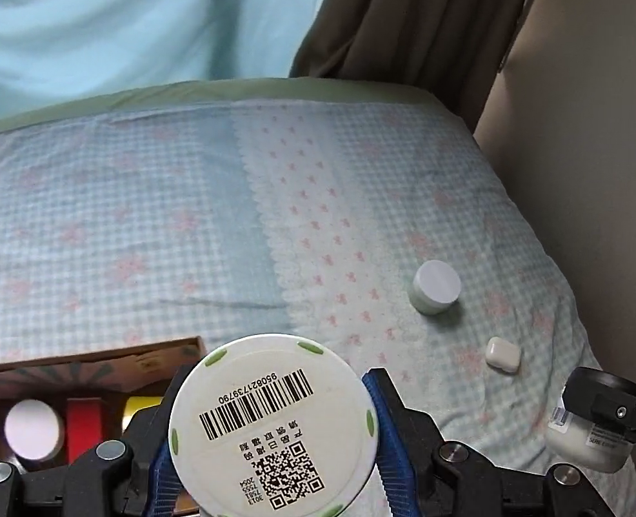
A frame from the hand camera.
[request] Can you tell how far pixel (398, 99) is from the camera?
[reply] About 82.7 centimetres.
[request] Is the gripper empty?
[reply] No
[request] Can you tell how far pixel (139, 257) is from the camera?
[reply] About 50.5 centimetres.
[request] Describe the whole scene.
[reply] A black gripper with blue pads holds a round white object, printed with a barcode and a QR code, above a bed with a pale checked and floral cover. A few small white items lie on the right side of the bed, and an open box with colourful items inside is at the lower left. Behind the bed are a light blue hanging fabric and a dark curtain, with a plain wall on the right.
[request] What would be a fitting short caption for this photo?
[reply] Gripper holding a round container above a bed
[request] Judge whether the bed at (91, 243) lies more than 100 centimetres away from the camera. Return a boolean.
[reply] False
